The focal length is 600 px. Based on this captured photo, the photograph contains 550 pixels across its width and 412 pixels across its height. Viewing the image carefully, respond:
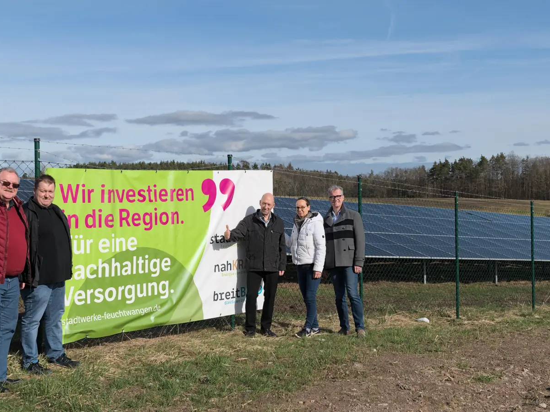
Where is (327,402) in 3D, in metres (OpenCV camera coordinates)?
(0.45, 1.66, 5.09)

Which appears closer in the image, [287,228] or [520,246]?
[287,228]

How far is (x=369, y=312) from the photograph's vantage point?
398 inches

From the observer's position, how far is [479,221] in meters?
21.3

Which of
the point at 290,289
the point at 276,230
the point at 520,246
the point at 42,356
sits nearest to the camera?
the point at 42,356

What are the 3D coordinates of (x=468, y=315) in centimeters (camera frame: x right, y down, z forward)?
(321, 181, 986)

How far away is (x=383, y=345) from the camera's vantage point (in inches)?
281

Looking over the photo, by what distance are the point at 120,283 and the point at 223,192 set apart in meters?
1.80

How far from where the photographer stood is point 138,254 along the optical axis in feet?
23.2

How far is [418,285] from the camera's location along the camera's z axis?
15572 millimetres

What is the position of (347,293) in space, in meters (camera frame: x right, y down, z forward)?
(0.93, 1.13, 7.72)

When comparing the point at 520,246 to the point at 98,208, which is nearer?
the point at 98,208

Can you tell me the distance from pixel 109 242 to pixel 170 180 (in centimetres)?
111

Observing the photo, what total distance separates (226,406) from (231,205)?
134 inches

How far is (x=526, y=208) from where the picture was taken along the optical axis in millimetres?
37617

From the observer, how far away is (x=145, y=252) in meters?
7.13

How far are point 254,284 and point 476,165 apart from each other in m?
72.4

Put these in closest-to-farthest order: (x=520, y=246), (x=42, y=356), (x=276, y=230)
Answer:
1. (x=42, y=356)
2. (x=276, y=230)
3. (x=520, y=246)

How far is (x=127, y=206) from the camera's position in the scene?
698cm

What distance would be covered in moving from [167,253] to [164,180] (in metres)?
0.88

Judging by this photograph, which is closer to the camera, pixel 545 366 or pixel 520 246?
pixel 545 366

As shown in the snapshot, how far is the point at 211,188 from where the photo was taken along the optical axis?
780cm

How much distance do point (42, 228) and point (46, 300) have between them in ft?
2.30
